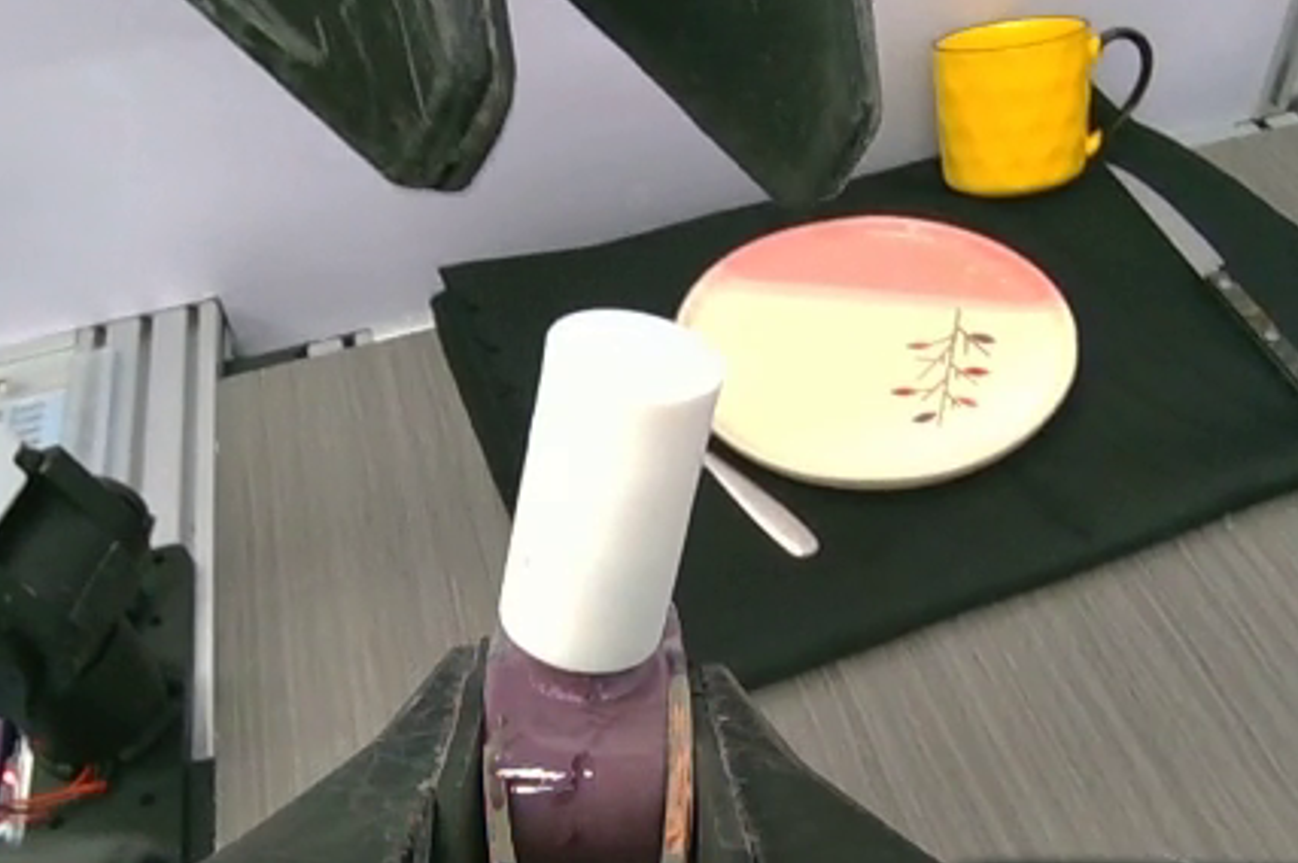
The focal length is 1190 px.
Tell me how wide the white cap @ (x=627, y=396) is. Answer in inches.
0.6 inches
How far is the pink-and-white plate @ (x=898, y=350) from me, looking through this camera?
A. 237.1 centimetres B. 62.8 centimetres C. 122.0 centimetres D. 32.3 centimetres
B. 62.8 centimetres
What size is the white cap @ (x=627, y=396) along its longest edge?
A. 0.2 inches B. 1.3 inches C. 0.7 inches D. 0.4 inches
B. 1.3 inches
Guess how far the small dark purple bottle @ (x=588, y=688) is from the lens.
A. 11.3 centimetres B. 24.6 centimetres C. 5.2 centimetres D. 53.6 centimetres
A. 11.3 centimetres
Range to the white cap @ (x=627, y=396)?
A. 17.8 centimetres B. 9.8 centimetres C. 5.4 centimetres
B. 9.8 centimetres
